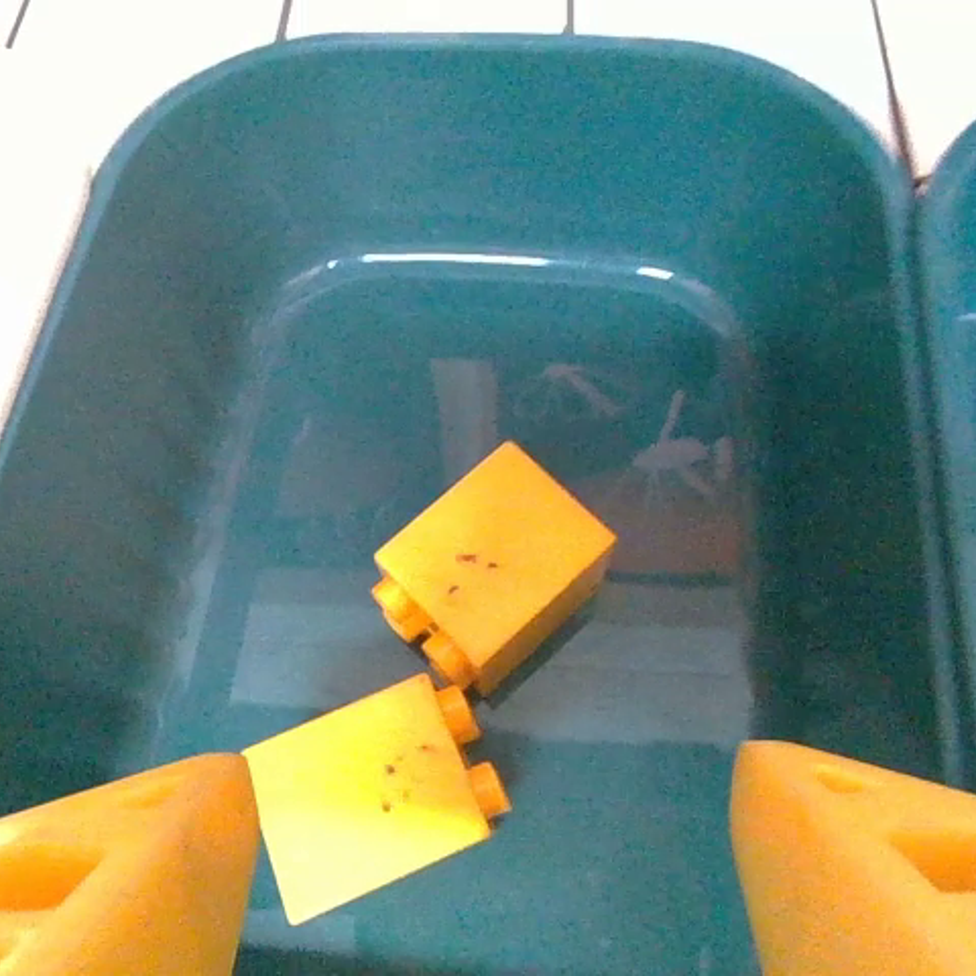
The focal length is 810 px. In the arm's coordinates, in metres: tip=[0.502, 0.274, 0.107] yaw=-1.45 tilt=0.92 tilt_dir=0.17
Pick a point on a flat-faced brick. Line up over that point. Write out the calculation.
Flat-faced brick: at (371, 794)
Spot straight below the gripper: (516, 836)
Gap right in the image ≈ -0.025 m
Gap up in the image ≈ 0.006 m
Image right, in the arm's axes = (cos(yaw), sin(yaw)) = (cos(-1.45), sin(-1.45)) = (0.121, -0.993)
Image up, in the arm's axes = (-sin(yaw), cos(yaw)) = (0.993, 0.121)
Move = gap right * image right + gap up * image up = -0.025 * (0.121, -0.993) + 0.006 * (0.993, 0.121) = (0.003, 0.026) m
New position = tip + move = (0.502, 0.274) + (0.003, 0.026) = (0.505, 0.300) m
Length of the move = sqrt(0.003^2 + 0.026^2) = 0.026 m
Lined up before the move (within 0.02 m)? 0.026 >= 0.02, so no
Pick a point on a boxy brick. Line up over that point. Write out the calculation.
Boxy brick: at (493, 560)
Spot straight below the gripper: (516, 836)
Gap right in the image ≈ -0.002 m
Gap up in the image ≈ 0.050 m
Image right, in the arm's axes = (cos(yaw), sin(yaw)) = (cos(-1.45), sin(-1.45)) = (0.121, -0.993)
Image up, in the arm's axes = (-sin(yaw), cos(yaw)) = (0.993, 0.121)
Move = gap right * image right + gap up * image up = -0.002 * (0.121, -0.993) + 0.050 * (0.993, 0.121) = (0.049, 0.008) m
New position = tip + move = (0.502, 0.274) + (0.049, 0.008) = (0.551, 0.282) m
Length of the move = sqrt(0.049^2 + 0.008^2) = 0.050 m
Lined up before the move (within 0.02 m)? 0.050 >= 0.02, so no
